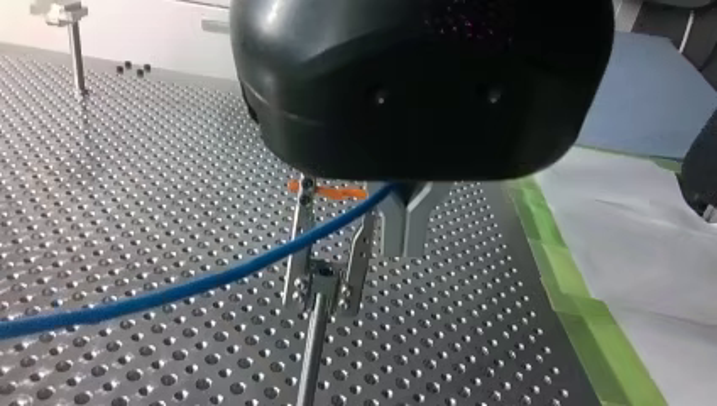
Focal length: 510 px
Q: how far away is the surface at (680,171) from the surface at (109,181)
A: 82.9cm
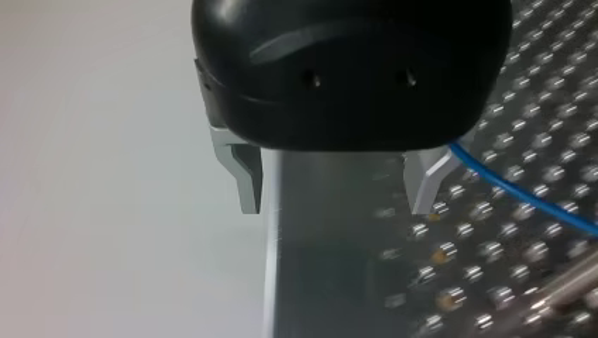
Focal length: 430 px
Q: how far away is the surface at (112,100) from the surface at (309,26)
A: 19.4cm
